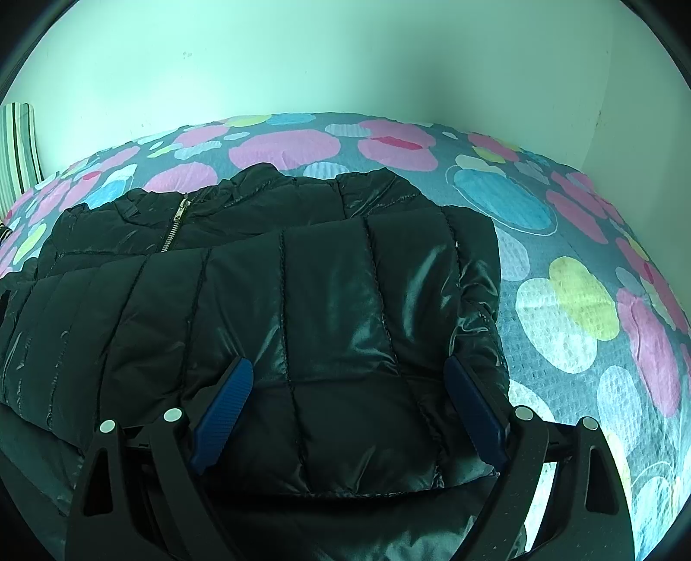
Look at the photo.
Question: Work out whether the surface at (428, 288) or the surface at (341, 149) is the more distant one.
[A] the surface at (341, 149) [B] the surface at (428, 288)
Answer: A

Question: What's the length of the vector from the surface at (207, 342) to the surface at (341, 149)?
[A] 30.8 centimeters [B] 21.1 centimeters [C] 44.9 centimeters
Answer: A

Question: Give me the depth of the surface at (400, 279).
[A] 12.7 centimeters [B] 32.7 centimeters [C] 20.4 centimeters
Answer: A

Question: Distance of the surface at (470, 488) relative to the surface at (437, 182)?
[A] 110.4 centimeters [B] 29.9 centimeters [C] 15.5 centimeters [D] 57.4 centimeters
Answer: B

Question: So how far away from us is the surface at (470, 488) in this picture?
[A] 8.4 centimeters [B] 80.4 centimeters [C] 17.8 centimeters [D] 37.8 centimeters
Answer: A

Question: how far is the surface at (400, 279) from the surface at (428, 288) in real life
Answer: 1.4 centimeters

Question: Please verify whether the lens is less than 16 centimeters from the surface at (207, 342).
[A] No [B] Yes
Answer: B

